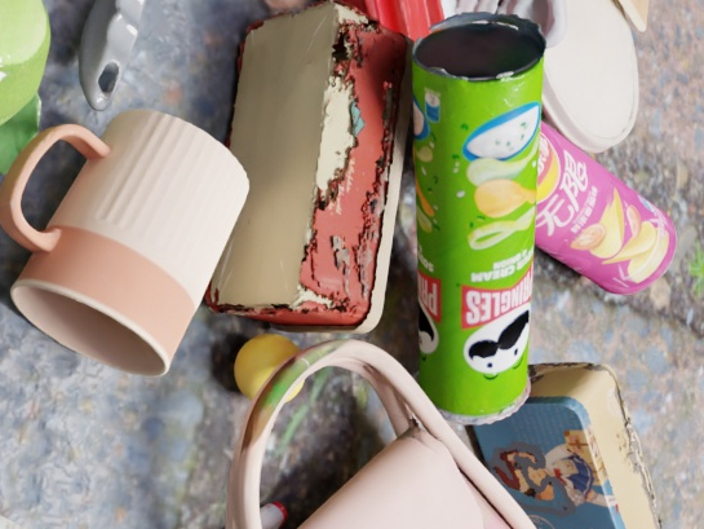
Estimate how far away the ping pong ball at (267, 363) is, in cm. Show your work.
Edge pixels: (288, 338), (240, 391)
Actual size across the line of sight ≈ 4.0 cm
Size in pixels = √((288 - 240)² + (391 - 338)²) = 72 px
Focal length ≈ 1190 px
Distance from the camera = focal length × actual size / size in pixels = 1190 × 4.0 / 72 = 66.1 cm
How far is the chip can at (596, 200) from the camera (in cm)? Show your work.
Edge pixels: (537, 159), (671, 262)
Actual size across the line of sight ≈ 11.1 cm
Size in pixels = √((671 - 537)² + (262 - 159)²) = 169 px
Distance from the camera = focal length × actual size / size in pixels = 1190 × 11.1 / 169 = 78.2 cm
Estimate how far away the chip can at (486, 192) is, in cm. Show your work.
Edge pixels: (476, 12), (476, 423)
Actual size across the line of sight ≈ 23.4 cm
Size in pixels = 423 - 12 = 411 px
Distance from the camera = focal length × actual size / size in pixels = 1190 × 23.4 / 411 = 67.8 cm
